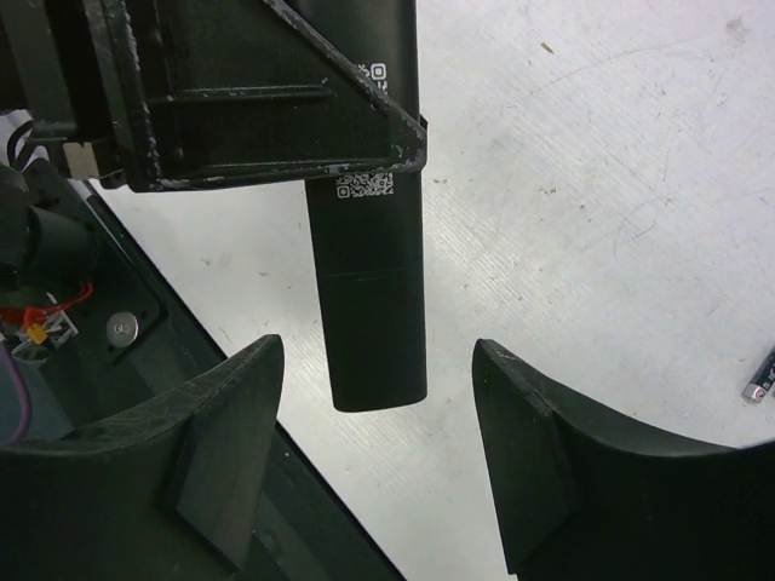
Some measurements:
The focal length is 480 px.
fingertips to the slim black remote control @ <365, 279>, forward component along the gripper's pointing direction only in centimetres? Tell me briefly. Roughly 2.8 centimeters ahead of the tips.
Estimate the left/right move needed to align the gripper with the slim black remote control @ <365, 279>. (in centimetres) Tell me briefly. Roughly 0.4 centimeters left.
